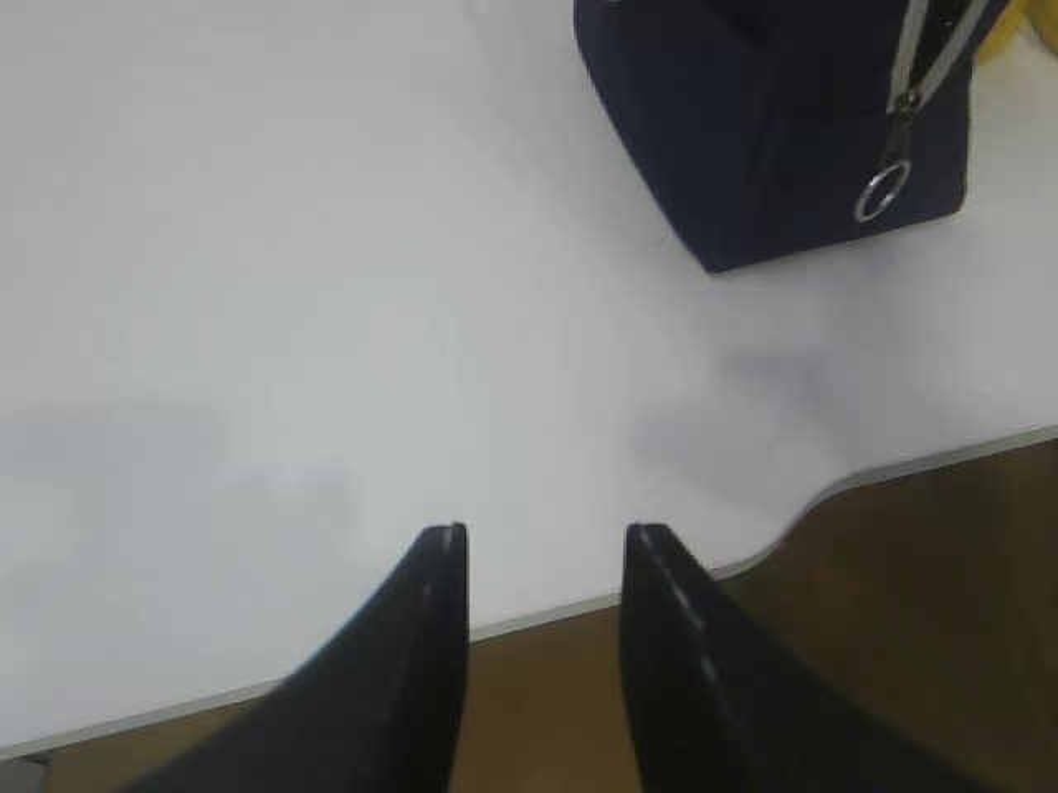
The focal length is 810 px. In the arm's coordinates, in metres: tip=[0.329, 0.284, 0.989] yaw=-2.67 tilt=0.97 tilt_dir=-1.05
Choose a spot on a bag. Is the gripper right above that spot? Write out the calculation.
Bag: pixel (784, 124)
Going straight down, the gripper lands at: (572, 789)
Offset right in the picture ≈ 0.089 m
Offset up in the picture ≈ 0.228 m
Picture right, in the arm's axes = (cos(yaw), sin(yaw)) = (cos(-2.67), sin(-2.67)) = (-0.891, -0.454)
Picture up, in the arm's axes = (-sin(yaw), cos(yaw)) = (0.454, -0.891)
Move = offset right × picture right + offset up × picture up = 0.089 × (-0.891, -0.454) + 0.228 × (0.454, -0.891) = (0.024, -0.244) m
Goal = tip + move = (0.329, 0.284) + (0.024, -0.244) = (0.353, 0.040) m
Length of the move = √(0.024² + (-0.244)²) = 0.245 m
Lined up (within 0.02 m)? 0.245 ≥ 0.02, so no
